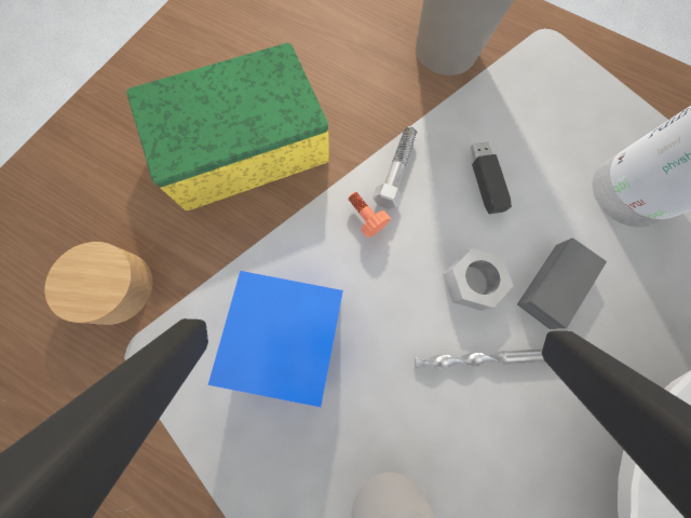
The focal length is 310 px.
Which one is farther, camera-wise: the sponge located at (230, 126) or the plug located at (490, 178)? The plug is the farther one.
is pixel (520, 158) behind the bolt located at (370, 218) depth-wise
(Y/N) Y
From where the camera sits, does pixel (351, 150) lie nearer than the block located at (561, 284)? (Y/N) N
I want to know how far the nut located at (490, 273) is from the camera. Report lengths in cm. The camera is 19.5 cm from the nut located at (490, 273).
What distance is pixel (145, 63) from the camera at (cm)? Somewhere near 23.6 cm.
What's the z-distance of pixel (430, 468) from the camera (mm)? The depth is 173 mm.
